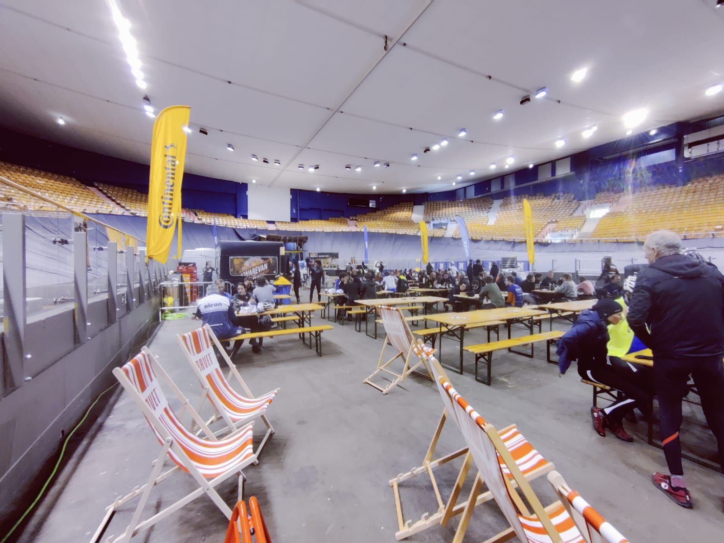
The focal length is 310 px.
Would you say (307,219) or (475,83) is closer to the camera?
(475,83)

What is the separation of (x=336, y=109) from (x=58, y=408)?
367 inches

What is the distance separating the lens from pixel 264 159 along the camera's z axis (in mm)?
14086

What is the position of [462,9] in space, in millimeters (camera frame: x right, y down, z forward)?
(1761, -4607, 5414)

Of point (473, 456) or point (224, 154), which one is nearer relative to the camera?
point (473, 456)

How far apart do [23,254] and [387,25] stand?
6510 mm

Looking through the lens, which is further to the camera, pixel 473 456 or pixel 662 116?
pixel 662 116

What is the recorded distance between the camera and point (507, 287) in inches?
314

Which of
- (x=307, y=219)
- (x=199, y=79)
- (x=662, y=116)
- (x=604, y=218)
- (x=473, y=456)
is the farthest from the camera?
(x=307, y=219)

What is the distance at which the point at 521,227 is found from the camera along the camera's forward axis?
16734mm

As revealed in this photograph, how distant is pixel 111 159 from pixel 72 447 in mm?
16859

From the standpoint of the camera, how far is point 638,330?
2.09 meters

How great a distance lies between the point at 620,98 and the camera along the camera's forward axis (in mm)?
9000

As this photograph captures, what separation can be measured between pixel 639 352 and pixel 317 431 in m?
3.06

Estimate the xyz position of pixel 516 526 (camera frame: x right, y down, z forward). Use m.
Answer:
(0.56, 0.92, 1.11)

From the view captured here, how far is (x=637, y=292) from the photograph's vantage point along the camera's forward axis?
2070 millimetres

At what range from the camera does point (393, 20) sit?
5695mm

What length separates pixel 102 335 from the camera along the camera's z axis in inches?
141

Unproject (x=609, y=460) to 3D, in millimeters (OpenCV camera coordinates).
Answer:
(1887, 1442, 2352)

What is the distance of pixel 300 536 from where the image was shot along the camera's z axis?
1684 millimetres

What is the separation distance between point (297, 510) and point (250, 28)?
7.48m

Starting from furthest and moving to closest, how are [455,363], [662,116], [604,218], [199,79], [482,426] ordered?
[604,218], [662,116], [199,79], [455,363], [482,426]

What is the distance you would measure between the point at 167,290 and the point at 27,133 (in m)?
9.35
